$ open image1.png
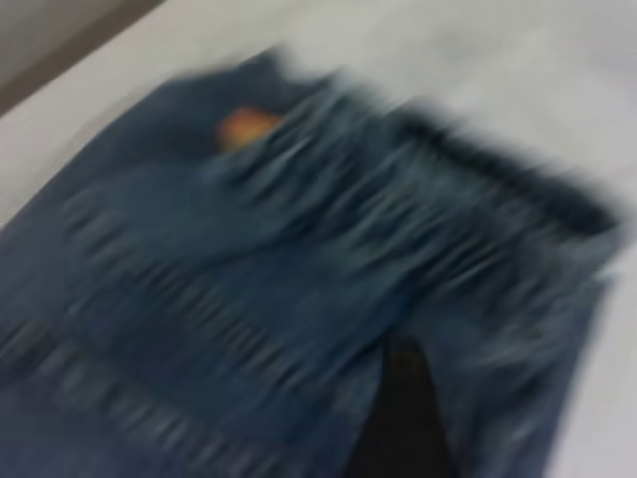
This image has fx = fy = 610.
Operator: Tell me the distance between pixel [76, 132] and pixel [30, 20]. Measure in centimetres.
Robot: 9.8
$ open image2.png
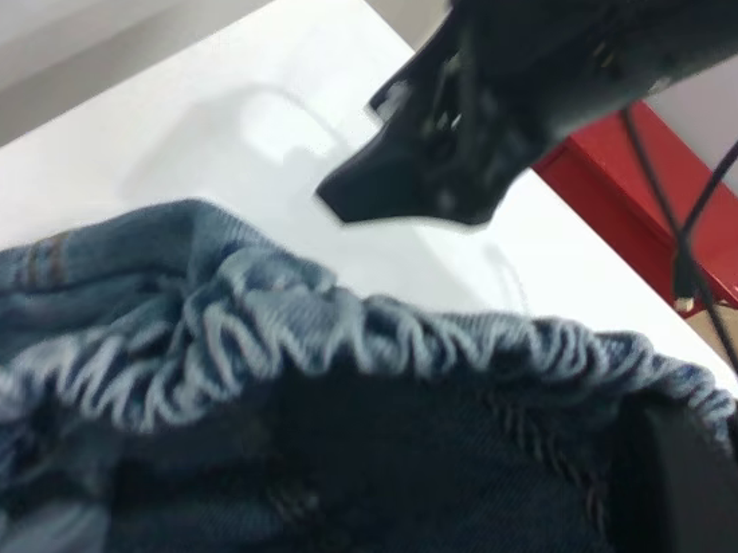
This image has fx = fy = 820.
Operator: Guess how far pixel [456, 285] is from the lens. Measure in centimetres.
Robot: 54.4
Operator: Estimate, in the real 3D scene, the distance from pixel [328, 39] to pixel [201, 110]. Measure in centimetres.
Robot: 14.3
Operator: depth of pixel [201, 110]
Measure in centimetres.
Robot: 49.7
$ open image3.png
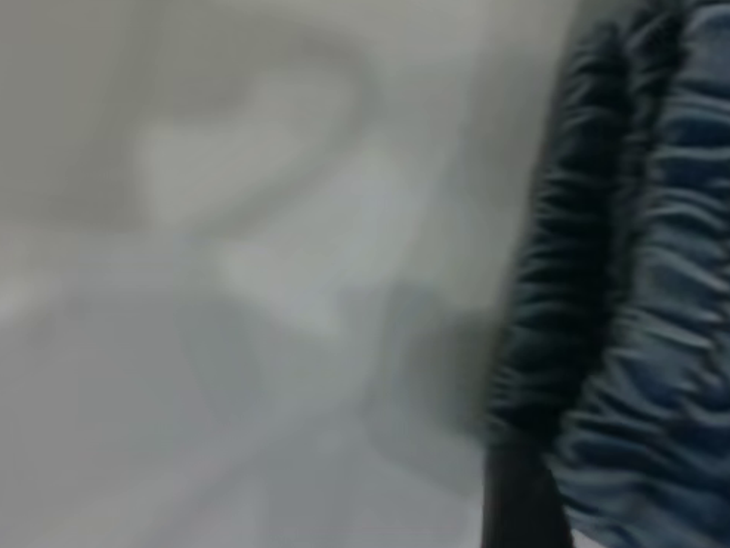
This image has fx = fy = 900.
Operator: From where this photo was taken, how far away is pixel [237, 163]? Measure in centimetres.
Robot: 19.6
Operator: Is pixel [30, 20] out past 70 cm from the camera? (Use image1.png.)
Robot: nope
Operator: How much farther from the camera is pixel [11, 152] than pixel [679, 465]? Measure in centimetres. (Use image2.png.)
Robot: 31.3
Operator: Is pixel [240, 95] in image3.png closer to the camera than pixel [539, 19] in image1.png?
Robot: yep
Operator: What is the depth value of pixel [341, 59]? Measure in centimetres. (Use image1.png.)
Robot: 36.9
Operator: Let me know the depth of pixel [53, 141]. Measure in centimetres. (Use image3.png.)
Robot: 18.1
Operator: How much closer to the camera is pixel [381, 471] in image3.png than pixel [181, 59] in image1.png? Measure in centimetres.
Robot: 13.5
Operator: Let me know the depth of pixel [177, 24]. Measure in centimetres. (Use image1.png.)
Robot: 35.4
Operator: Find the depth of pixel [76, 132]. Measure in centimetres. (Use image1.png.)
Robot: 32.3
